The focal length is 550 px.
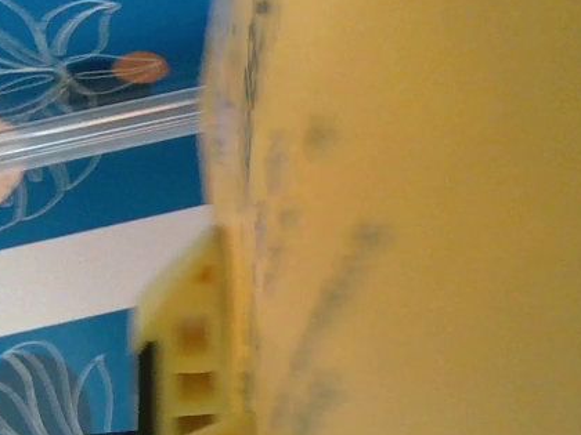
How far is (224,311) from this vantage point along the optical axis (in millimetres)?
140

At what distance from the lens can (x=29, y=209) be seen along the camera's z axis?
68.0cm

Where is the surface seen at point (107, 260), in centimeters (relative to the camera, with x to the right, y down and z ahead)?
(-22.2, 5.3, 66.4)

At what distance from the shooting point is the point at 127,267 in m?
0.66

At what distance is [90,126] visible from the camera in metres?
0.69

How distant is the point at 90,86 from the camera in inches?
25.24

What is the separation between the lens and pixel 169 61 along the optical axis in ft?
2.06

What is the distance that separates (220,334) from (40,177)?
2.080ft

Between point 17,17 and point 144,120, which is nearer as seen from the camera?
point 17,17

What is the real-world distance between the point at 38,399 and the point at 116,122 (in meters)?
0.34

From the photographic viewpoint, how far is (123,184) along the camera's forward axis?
69.3 centimetres

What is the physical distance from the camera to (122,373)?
622 millimetres

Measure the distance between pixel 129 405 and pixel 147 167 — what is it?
290mm

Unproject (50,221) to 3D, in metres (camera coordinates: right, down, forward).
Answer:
(-0.295, 0.006, 0.677)

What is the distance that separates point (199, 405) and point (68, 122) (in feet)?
2.07

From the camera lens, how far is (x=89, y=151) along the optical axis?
70.2 cm

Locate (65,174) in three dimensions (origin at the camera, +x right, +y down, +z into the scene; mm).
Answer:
(-283, -53, 696)

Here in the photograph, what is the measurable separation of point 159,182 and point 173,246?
0.280ft

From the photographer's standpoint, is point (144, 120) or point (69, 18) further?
point (144, 120)

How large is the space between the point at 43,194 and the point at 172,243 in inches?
6.89
